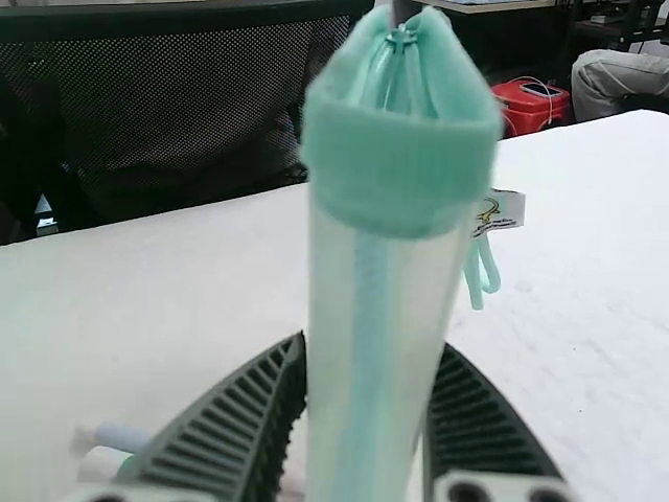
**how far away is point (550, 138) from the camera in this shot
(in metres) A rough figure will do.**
approx. 0.57 m

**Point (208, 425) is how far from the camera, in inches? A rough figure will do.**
approx. 4 in

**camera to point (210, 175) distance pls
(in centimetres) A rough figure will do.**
approx. 64 cm

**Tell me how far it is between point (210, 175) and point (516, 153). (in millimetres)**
approx. 391 mm

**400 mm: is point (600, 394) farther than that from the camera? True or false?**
false

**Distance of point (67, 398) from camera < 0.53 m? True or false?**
true

